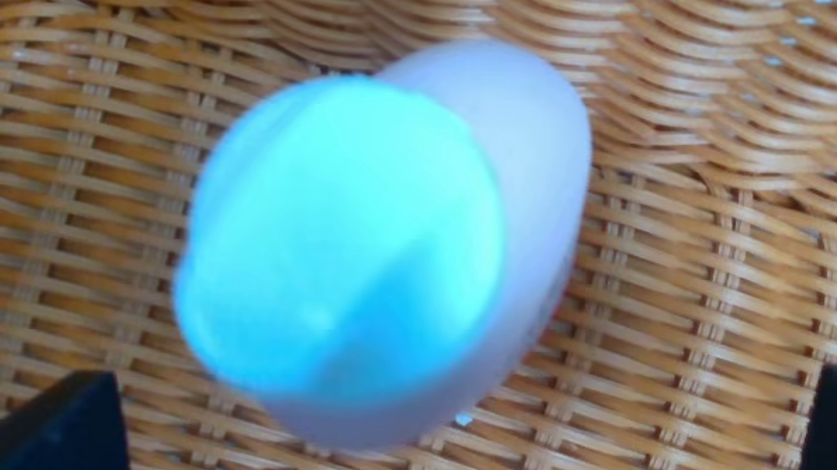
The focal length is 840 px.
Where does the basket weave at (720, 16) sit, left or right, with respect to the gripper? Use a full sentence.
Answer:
Relative to the end effector, the basket weave at (720, 16) falls on the right.
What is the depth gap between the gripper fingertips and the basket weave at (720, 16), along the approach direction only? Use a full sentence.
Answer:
Along the gripper's pointing direction, the basket weave at (720, 16) lies ahead of the fingertips by 0.043 m.
